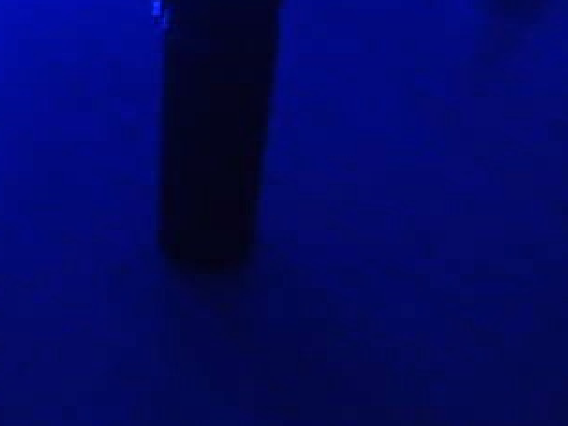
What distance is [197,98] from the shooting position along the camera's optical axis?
17.93 inches

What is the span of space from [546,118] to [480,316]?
243mm

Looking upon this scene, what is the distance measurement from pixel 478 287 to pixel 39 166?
0.324 metres

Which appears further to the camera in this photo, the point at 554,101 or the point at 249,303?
the point at 554,101

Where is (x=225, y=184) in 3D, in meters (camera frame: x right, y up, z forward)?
(-0.035, 0.017, 0.500)

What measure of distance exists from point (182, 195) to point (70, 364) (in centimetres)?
11.8

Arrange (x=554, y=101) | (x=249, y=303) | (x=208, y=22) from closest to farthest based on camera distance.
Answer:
(x=208, y=22), (x=249, y=303), (x=554, y=101)

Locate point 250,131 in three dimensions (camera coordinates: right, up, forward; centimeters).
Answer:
(-1.9, 4.8, 48.1)

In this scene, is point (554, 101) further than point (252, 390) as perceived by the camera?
Yes

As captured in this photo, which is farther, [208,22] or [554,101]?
[554,101]

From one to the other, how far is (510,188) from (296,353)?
0.235 meters

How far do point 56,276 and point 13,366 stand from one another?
7.0 cm

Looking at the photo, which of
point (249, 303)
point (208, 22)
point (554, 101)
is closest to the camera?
point (208, 22)

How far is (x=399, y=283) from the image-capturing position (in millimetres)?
557

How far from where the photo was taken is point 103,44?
73.8 centimetres

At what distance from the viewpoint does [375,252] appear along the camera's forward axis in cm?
57.5

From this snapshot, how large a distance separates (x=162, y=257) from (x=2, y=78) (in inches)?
9.88

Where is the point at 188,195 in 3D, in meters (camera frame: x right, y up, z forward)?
(-0.058, 0.011, 0.506)

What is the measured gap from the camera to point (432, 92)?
726 millimetres

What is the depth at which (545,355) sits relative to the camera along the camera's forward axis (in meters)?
0.524

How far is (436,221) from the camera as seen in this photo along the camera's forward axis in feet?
1.983

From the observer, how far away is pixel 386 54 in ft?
2.514

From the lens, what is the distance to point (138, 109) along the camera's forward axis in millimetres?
672
